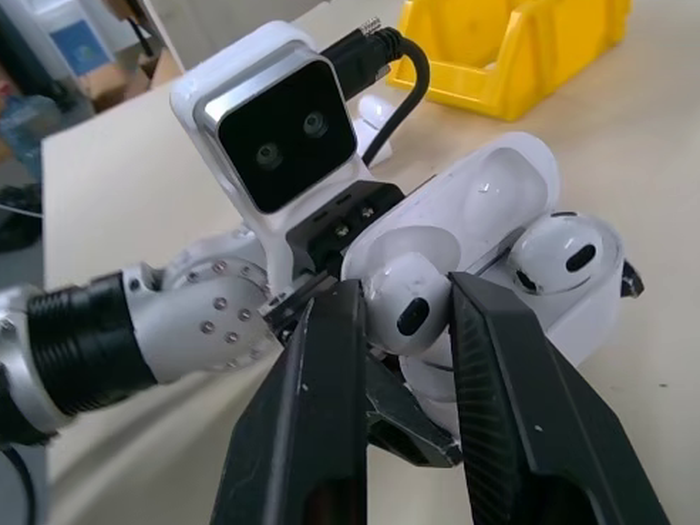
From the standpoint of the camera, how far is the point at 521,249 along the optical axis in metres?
0.118

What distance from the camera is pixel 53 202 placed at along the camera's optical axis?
55.6 centimetres

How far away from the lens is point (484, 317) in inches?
3.05

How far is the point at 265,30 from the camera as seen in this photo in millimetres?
177

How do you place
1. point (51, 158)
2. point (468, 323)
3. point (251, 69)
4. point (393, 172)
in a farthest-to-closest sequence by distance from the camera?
point (51, 158), point (393, 172), point (251, 69), point (468, 323)

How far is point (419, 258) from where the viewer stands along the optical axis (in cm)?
10.9

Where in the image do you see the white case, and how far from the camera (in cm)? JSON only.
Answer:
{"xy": [500, 244], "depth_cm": 12.3}

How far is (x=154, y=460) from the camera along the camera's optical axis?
0.276m

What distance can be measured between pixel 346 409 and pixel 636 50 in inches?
17.01

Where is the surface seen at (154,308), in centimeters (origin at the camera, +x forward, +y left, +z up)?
(23.0, 7.9, -1.8)

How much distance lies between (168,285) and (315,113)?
10.7cm

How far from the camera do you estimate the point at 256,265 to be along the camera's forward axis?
239 millimetres

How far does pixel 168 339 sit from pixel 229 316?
0.085ft

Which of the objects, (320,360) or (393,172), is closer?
(320,360)

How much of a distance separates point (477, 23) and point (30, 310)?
38.7 cm

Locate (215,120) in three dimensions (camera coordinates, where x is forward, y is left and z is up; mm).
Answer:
(158, 38, 40)

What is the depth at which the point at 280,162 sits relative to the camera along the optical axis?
0.174 m

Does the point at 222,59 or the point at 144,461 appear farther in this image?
the point at 144,461
